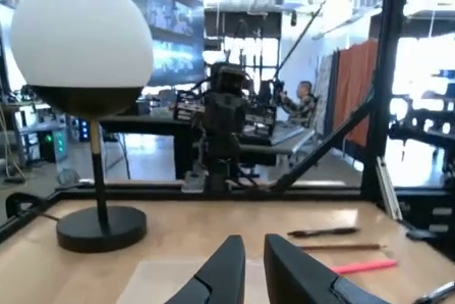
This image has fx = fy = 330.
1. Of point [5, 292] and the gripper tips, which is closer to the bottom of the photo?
point [5, 292]
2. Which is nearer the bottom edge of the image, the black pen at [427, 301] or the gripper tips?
the black pen at [427, 301]
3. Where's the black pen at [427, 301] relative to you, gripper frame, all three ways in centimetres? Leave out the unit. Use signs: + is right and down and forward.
24.4, 21.5, 23.6
